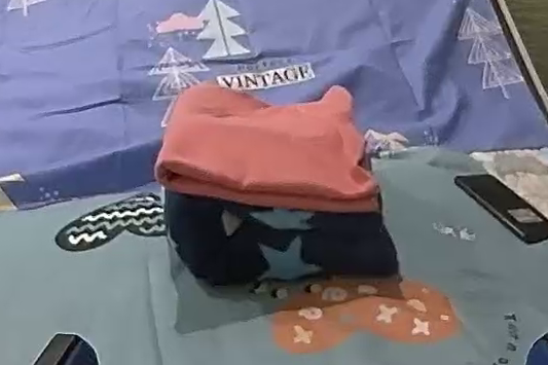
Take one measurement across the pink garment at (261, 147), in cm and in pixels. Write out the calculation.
Physical size ≈ 17.7 cm
Endpoints: (163, 145), (363, 150)
Size in pixels = √((363 − 163)² + (150 − 145)²) = 200 px
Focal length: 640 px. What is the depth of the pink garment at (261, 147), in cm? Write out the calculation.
Depth = focal length × physical size ÷ size in pixels = 640 × 17.7 ÷ 200 = 56.6 cm
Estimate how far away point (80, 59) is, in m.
1.029
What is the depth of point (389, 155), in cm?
84.9
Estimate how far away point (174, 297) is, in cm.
49.4
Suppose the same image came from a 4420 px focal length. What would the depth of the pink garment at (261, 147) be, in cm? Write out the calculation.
Depth = focal length × physical size ÷ size in pixels = 4420 × 17.7 ÷ 200 = 391.2 cm
